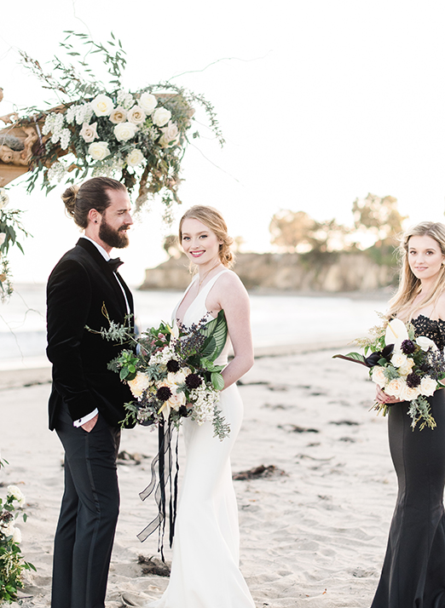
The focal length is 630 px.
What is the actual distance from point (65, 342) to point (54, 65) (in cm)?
187

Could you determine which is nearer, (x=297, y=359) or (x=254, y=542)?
(x=254, y=542)

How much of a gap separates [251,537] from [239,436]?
3.47 meters

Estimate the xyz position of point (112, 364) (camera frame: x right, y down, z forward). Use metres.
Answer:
(-0.60, 0.32, 3.38)

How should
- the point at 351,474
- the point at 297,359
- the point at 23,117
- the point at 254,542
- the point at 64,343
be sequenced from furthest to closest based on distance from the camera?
the point at 297,359, the point at 351,474, the point at 254,542, the point at 23,117, the point at 64,343

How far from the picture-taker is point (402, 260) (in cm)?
396

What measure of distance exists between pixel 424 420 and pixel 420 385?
302mm

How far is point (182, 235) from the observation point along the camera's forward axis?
3752mm

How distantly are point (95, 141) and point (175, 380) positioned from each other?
170 centimetres

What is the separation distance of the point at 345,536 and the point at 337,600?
111cm

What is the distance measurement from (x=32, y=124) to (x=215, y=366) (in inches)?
78.9

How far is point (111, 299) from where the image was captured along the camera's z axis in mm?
3483

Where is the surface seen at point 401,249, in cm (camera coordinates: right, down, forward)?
(112, -34, 399)

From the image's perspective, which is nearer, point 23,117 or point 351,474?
point 23,117

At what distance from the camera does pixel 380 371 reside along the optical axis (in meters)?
3.55

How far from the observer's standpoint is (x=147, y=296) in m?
68.1

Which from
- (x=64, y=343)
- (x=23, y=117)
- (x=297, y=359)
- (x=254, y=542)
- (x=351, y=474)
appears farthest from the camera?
(x=297, y=359)

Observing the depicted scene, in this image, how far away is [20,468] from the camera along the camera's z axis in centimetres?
685

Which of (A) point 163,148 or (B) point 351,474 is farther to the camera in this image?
(B) point 351,474

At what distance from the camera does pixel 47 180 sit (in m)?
4.17

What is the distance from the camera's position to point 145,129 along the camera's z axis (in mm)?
4052

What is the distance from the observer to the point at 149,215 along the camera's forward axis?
4425 millimetres

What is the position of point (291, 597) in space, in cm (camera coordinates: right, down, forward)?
(46, 194, 410)
